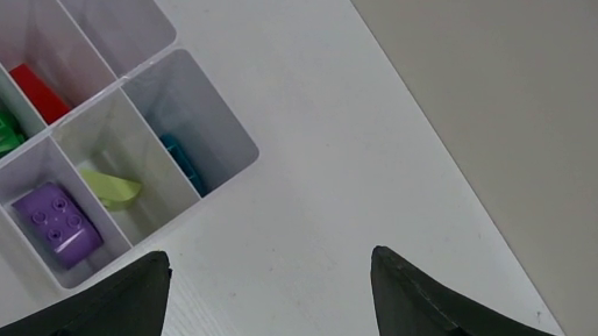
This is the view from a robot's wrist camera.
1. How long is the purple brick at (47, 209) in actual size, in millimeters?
My estimate is 60 mm.
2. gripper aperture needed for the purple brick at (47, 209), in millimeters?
Close to 33 mm.
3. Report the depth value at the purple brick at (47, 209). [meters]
Close to 0.328 m.
